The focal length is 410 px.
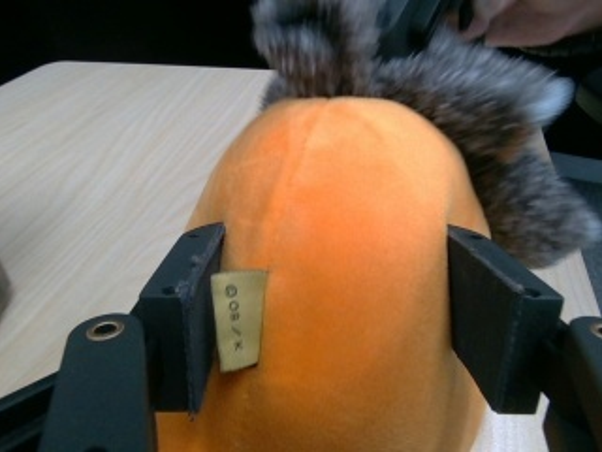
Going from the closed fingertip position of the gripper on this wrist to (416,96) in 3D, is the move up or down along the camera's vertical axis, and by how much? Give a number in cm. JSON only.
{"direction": "up", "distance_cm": 4.5}

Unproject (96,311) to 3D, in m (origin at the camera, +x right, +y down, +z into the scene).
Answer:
(-0.112, 0.047, 0.222)

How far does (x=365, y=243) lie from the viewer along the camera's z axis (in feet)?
0.265

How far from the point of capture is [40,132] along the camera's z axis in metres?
0.390

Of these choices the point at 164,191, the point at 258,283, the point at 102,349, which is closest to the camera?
the point at 102,349

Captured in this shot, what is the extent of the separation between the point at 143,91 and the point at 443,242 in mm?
447

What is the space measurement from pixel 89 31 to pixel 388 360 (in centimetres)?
147.7

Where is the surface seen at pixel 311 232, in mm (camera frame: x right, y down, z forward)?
(2, 1, 82)

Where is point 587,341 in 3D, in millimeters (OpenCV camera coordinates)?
(43, 17, 61)

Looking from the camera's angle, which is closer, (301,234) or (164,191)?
(301,234)

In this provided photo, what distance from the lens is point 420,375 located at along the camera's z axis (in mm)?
77

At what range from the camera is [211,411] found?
0.263 feet

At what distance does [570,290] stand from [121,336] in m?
0.234

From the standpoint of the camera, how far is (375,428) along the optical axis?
0.071m

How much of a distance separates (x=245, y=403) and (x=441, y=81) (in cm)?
10.1

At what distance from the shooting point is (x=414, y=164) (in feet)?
0.291

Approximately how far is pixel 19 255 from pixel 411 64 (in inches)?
10.36

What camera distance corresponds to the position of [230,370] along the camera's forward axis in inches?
3.04

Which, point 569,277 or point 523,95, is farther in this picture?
point 569,277

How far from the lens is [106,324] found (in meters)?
0.065

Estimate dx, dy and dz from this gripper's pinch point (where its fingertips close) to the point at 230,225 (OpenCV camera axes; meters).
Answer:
(-0.023, -0.008, -0.022)

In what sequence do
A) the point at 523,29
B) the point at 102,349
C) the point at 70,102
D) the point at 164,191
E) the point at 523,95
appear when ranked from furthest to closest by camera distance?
the point at 70,102, the point at 164,191, the point at 523,29, the point at 523,95, the point at 102,349

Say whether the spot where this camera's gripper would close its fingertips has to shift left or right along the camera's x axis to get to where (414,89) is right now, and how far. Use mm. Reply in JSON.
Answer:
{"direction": "right", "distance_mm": 26}

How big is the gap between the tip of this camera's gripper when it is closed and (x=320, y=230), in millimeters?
33

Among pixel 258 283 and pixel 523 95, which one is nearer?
pixel 258 283

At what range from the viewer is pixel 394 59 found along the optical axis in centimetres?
12.1
